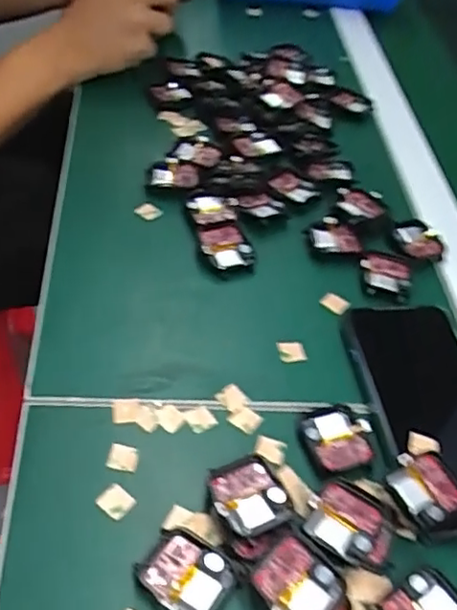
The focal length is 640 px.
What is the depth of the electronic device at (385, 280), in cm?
47.8
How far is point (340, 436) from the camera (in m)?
0.372
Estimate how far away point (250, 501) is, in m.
0.333
